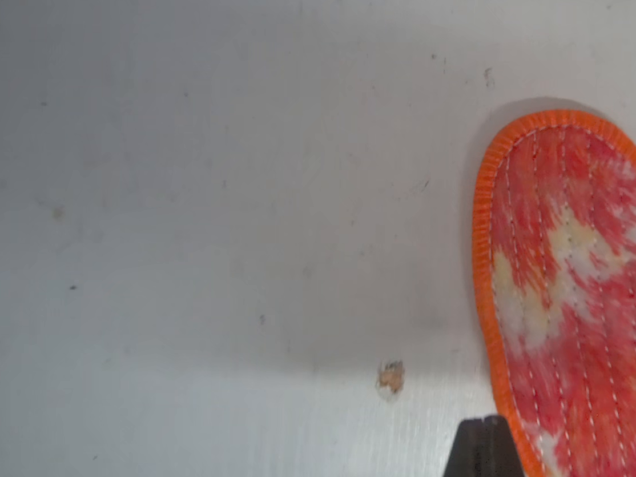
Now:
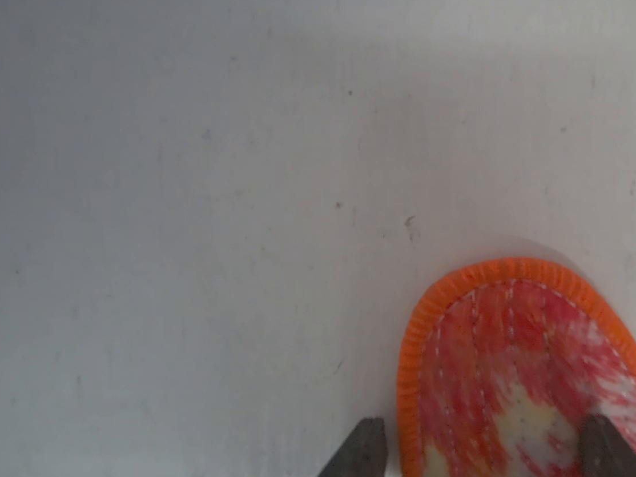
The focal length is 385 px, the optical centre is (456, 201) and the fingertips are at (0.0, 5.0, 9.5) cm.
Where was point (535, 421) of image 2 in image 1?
[580, 239]
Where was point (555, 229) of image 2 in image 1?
[600, 86]
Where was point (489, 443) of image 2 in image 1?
[543, 254]
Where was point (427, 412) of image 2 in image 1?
[497, 224]
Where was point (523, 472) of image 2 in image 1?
[569, 282]
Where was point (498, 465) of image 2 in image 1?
[550, 274]
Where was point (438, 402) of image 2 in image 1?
[506, 217]
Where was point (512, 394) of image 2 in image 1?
[562, 215]
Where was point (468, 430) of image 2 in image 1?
[528, 241]
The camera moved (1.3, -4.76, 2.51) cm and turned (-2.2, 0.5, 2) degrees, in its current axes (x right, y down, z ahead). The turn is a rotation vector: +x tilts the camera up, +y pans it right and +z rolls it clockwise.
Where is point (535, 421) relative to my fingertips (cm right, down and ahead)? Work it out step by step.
In image 1: (580, 239)
Lens distortion: small
With the camera's turn undone = (580, 239) rotated by (2.2, -0.5, -2) degrees = (577, 220)
Shift in y = 220 - 421 = -201 px
Pixels from centre = 220 - 201 = 19 px
Depth = (focal length * move down - pixels from centre * move ahead) / shift = (385 * (-4.76) - 19 * 2.51) / (-201) = (-1832.6 - 47.69) / (-201) = -1880.29 / (-201) = 9.4 cm
Right of the camera ≈ 1.9 cm
Down from the camera ≈ 5.0 cm
From the fingertips = (right, down, depth) - fingertips = (1.9, 5.0, 9.4) - (0.0, 5.0, 9.5) = (1.9, 0.0, -0.1) cm
Between the fingers? yes
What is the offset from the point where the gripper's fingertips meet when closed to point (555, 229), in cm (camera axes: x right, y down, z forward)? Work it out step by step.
In image 1: (600, 86)
Lens distortion: small
With the camera's turn undone = (600, 86) rotated by (2.2, -0.5, -2) degrees = (594, 65)
Shift in y = 65 - 229 = -164 px
Pixels from centre = 65 - 201 = -136 px
Depth = (focal length * move down - pixels from centre * move ahead) / shift = (385 * (-4.76) - (-136) * 2.51) / (-164) = (-1832.6 - (-341.36)) / (-164) = -1491.24 / (-164) = 9.1 cm
Right of the camera = (x - centre x) * depth / focal length = (555 - 456) * 9.1 / 385 = 2.3 cm
Down from the camera = (y - centre y) * depth / focal length = (229 - 201) * 9.1 / 385 = 0.7 cm
From the fingertips = (right, down, depth) - fingertips = (2.3, 0.7, 9.1) - (0.0, 5.0, 9.5) = (2.3, -4.3, -0.4) cm
Between the fingers? no
